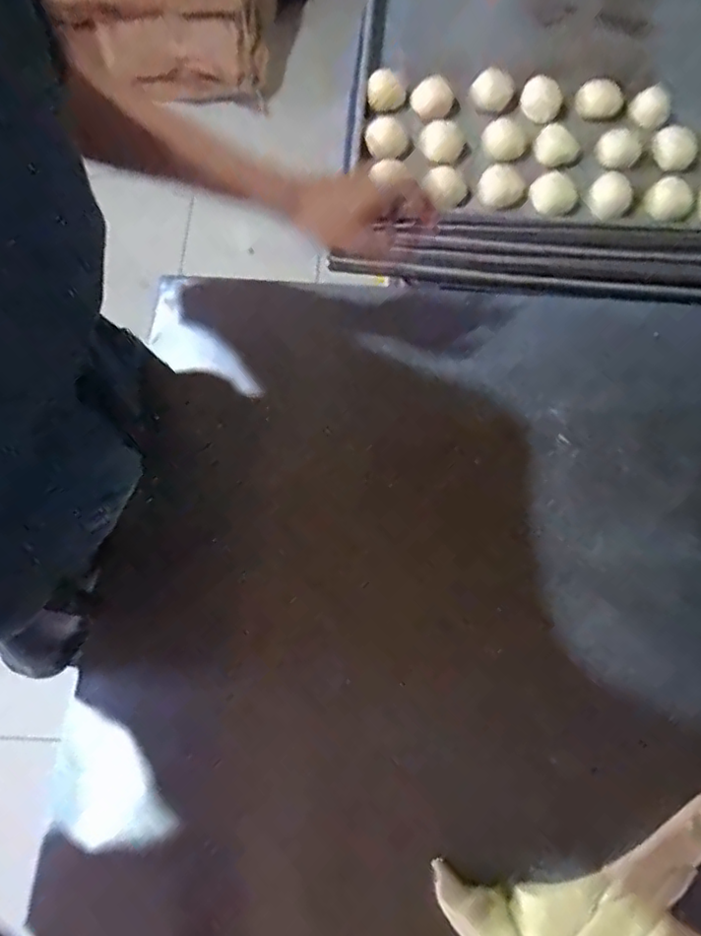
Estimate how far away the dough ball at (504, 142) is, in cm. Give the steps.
Endpoints: (481, 140), (528, 140)
Actual size ≈ 5.6 cm
Size in pixels = 528 − 481 = 47 px
Focal length ≈ 600 px
Distance = focal length × actual size / size in pixels = 600 × 5.6 / 47 = 71.5 cm
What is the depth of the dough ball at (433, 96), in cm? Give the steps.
Endpoints: (425, 78), (445, 118)
Actual size ≈ 5.3 cm
Size in pixels = √((445 − 425)² + (118 − 78)²) = 45 px
Distance = focal length × actual size / size in pixels = 600 × 5.3 / 45 = 70.7 cm
